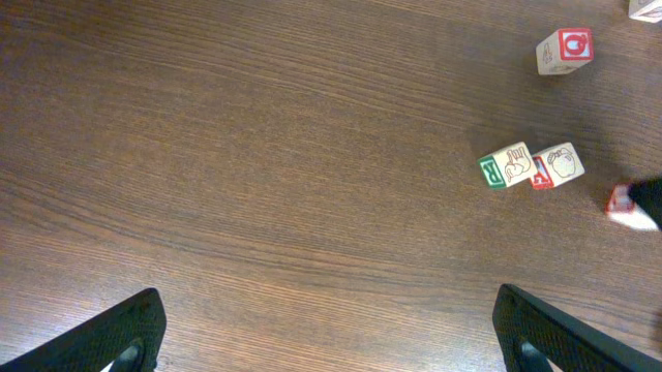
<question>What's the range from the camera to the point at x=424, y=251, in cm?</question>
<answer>approximately 30.5 cm</answer>
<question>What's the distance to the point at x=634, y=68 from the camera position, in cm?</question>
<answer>approximately 32.7 cm</answer>
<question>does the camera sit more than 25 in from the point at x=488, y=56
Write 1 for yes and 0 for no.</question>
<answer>0</answer>
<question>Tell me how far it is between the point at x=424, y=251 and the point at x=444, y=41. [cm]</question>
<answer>approximately 20.2 cm</answer>
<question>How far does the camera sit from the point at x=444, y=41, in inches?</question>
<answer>approximately 12.7 in</answer>
